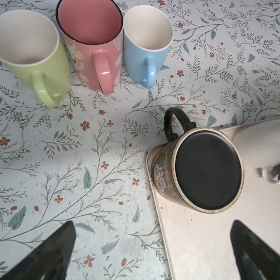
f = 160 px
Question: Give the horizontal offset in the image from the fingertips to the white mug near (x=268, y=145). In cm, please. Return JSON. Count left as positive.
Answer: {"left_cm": -20.9}

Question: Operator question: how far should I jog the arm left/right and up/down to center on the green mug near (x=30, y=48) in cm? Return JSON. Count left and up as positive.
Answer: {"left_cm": 19.0, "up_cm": 9.8}

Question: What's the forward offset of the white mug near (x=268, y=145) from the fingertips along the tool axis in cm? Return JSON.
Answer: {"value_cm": 18.3}

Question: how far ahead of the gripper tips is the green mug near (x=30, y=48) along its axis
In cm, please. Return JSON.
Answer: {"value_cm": 22.4}

